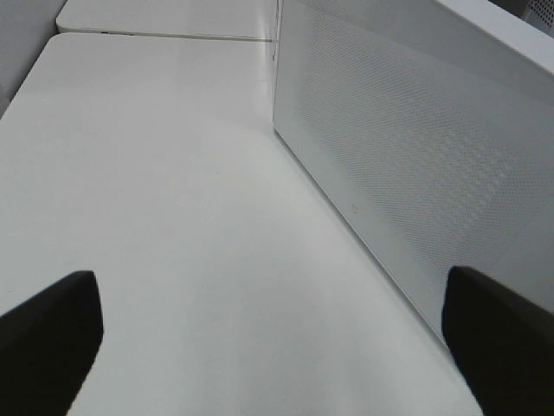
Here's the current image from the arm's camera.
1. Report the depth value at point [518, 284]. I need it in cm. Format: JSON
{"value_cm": 27.0}
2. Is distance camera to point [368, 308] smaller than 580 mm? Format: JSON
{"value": true}
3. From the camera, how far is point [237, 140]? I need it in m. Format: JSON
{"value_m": 0.529}
